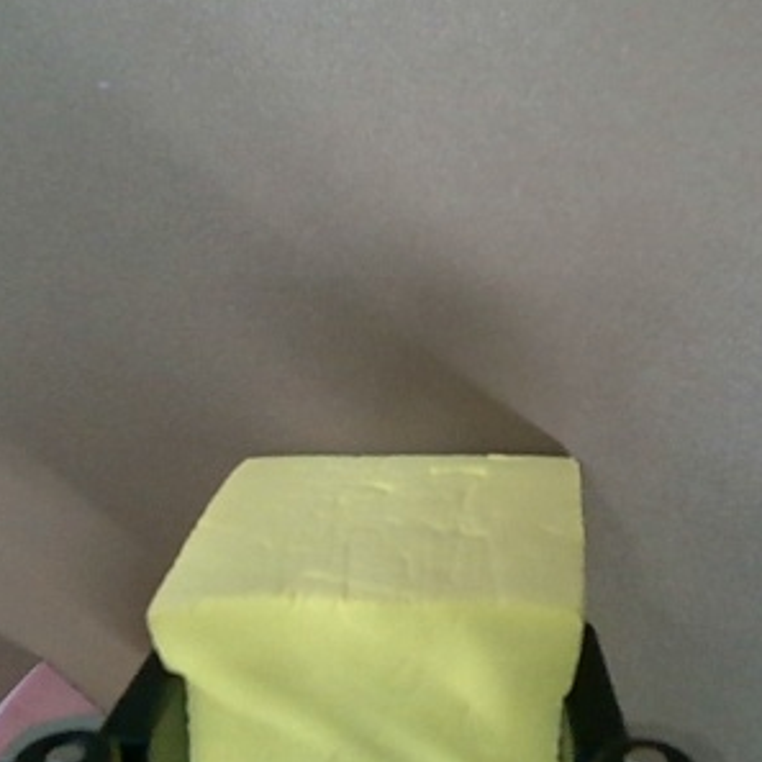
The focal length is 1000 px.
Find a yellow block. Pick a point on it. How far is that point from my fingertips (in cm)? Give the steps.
Where the fingertips would meet: pixel (381, 702), depth ≈ 16.4 cm
Yellow block: pixel (365, 617), depth ≈ 13.4 cm
Ahead = object depth − fingertip depth = 13.4 − 16.4 = -3.0 cm
Right of the fingertips ≈ 0.0 cm
Down from the fingertips ≈ -2.3 cm
Straight-line distance = √(ahead² + right² + down²) = √((-3.0)² + 0.0² + (-2.3)²) = 3.8 cm
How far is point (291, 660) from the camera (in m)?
0.14
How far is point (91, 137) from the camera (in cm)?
18.0
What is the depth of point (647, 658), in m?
0.19
